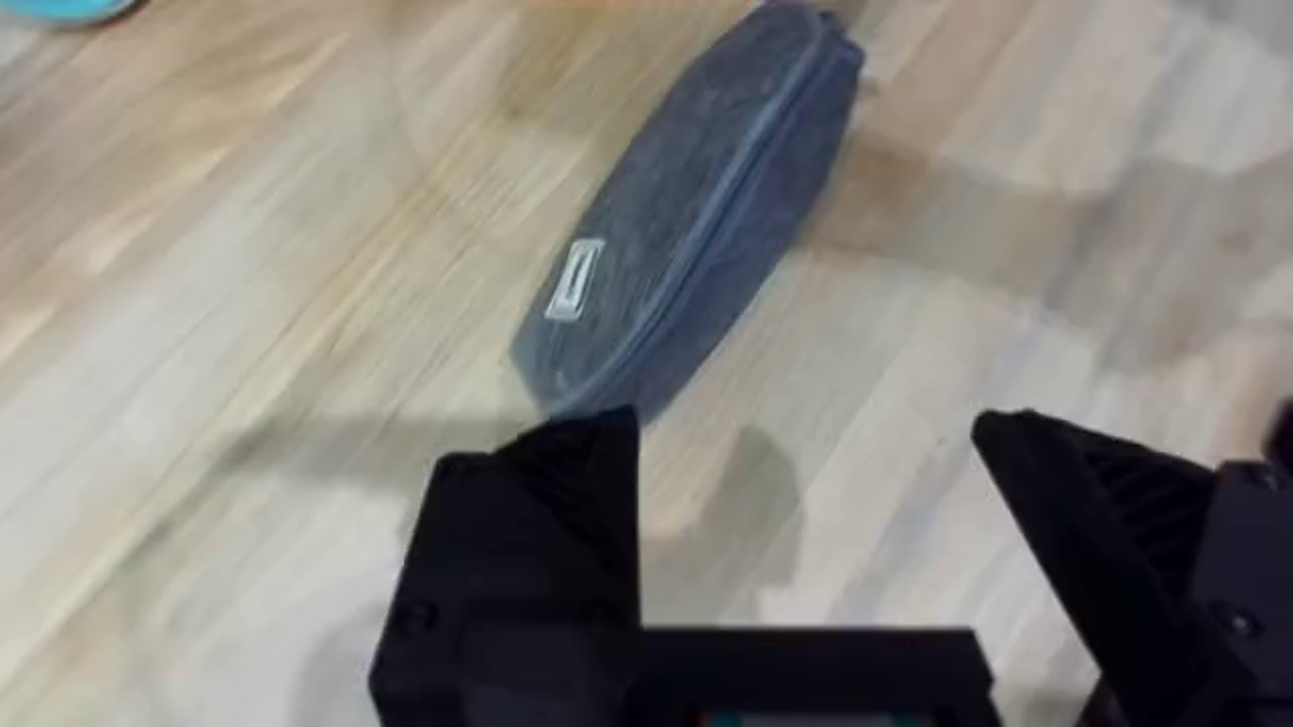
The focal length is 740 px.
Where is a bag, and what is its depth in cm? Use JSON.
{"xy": [687, 202], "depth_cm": 29.7}
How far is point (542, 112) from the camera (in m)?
0.376
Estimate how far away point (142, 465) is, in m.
0.312
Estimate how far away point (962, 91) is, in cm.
44.0
